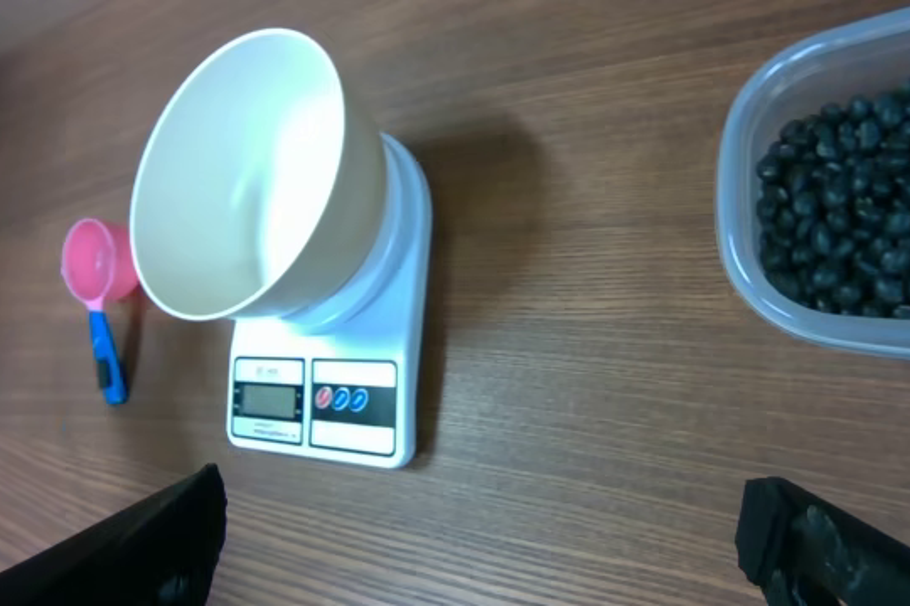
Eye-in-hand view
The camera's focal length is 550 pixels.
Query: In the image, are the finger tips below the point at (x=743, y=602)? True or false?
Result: false
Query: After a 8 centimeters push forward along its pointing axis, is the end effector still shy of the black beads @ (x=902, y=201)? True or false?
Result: true
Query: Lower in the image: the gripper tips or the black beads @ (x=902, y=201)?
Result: the gripper tips
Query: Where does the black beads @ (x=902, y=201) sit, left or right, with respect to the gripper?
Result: right
